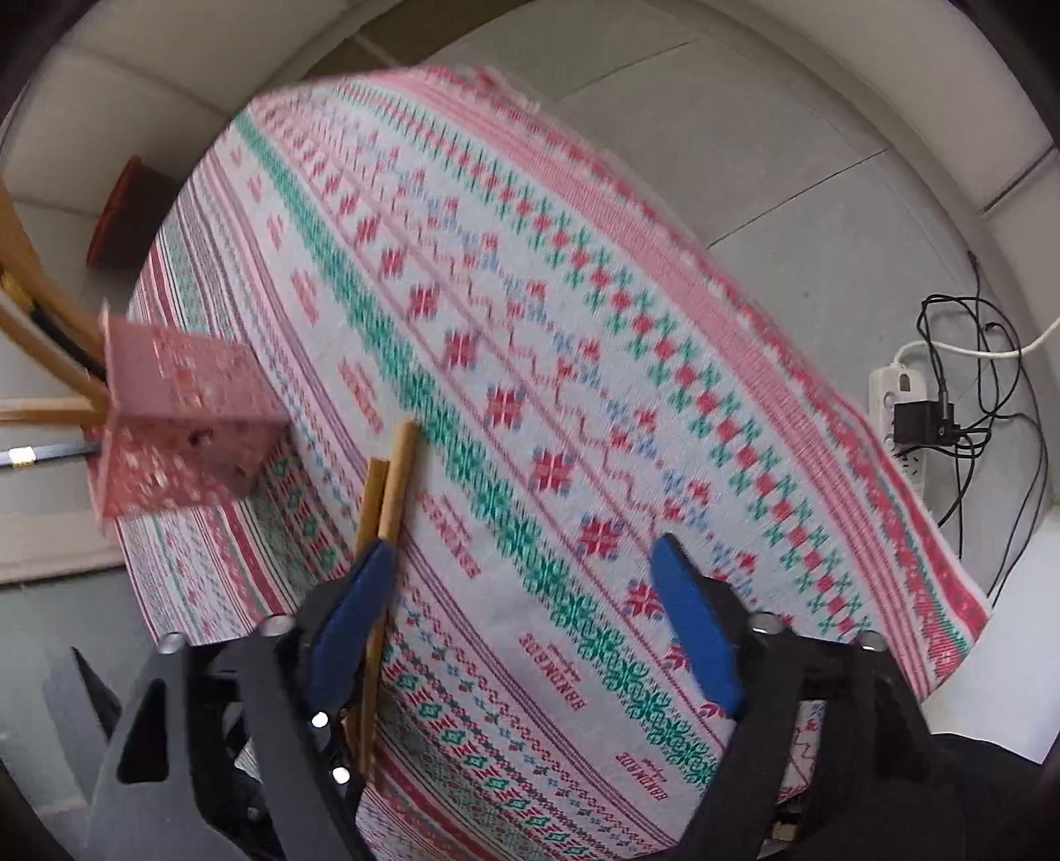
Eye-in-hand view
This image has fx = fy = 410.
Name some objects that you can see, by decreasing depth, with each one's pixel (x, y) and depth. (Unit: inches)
wooden stick: [373, 491]; 6.4 in
wooden stick: [405, 442]; 6.2 in
patterned tablecloth: [583, 385]; 5.4 in

